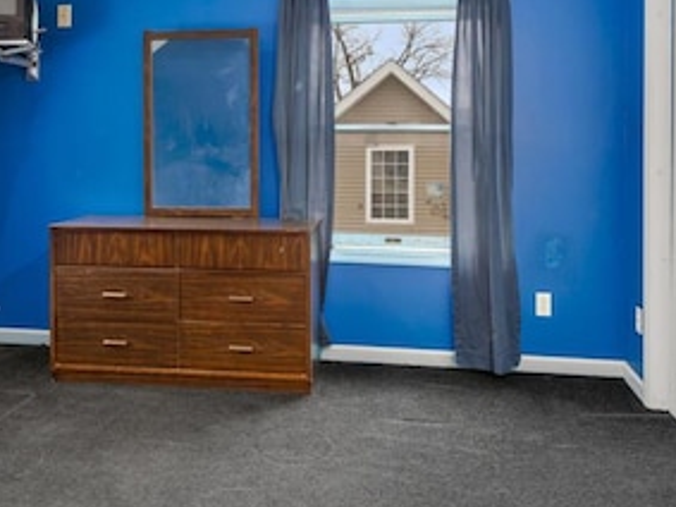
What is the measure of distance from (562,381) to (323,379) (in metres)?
1.22

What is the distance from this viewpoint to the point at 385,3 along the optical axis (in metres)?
3.76

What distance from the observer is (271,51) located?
3.86 meters

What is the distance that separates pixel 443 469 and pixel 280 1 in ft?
8.25

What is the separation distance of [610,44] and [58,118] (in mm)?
3147

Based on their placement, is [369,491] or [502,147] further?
[502,147]

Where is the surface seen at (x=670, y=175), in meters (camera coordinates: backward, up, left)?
(-3.28, 0.37, -1.50)

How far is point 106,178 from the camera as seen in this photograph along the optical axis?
4.05m

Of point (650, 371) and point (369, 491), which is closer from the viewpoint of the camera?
point (369, 491)

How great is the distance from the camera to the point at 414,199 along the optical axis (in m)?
4.01

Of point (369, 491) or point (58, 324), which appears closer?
point (369, 491)

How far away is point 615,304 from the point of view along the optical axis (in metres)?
3.86

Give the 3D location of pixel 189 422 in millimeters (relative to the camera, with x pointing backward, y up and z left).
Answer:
(-3125, -712, 652)

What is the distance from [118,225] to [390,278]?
1503 mm

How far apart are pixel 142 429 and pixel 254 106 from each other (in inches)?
70.9

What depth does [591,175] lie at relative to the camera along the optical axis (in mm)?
3779

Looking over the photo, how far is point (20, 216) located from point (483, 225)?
8.97 ft

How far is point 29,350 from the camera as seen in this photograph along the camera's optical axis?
13.6 ft

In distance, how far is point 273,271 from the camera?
11.3ft

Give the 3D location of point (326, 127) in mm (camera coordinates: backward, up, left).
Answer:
(-3783, 698, 72)

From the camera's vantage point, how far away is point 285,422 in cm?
316
